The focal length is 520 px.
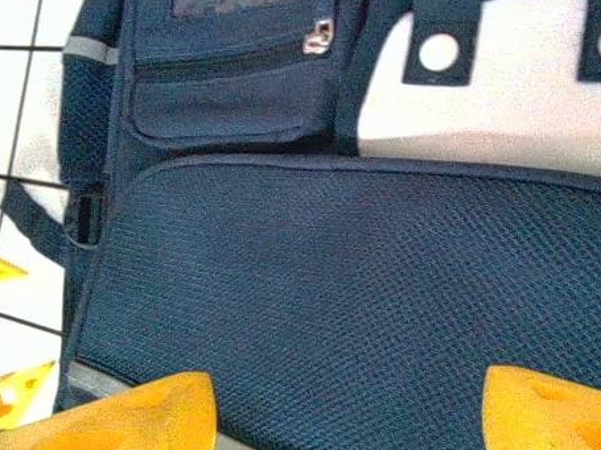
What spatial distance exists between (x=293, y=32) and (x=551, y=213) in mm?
126

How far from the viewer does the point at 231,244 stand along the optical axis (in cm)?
21.0

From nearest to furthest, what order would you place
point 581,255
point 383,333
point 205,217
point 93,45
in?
1. point 581,255
2. point 383,333
3. point 205,217
4. point 93,45

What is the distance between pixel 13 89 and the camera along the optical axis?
40.7cm

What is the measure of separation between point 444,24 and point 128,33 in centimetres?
16.2

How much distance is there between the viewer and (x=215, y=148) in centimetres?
23.2

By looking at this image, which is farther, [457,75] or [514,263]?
[457,75]

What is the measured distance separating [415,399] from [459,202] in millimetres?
63

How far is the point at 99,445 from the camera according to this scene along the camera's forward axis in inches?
2.92

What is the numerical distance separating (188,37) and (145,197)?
77 mm

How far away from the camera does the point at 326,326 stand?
181 millimetres

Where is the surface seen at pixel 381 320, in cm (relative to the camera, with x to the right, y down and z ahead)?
(2.7, 3.1, 17.1)

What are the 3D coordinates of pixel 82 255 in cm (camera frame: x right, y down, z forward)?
(-12.2, 1.7, 30.2)

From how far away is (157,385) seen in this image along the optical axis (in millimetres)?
86

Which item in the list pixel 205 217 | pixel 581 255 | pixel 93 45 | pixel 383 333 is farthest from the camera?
pixel 93 45

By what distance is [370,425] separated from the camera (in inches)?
6.57

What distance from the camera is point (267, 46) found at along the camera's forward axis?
0.220 metres

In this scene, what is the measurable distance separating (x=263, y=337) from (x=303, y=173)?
2.46 inches

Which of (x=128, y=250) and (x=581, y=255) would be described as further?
(x=128, y=250)

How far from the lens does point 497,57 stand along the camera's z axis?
6.82 inches

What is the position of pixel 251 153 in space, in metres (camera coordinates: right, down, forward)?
(-0.021, -0.031, 0.226)

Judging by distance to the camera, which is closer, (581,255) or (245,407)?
(581,255)
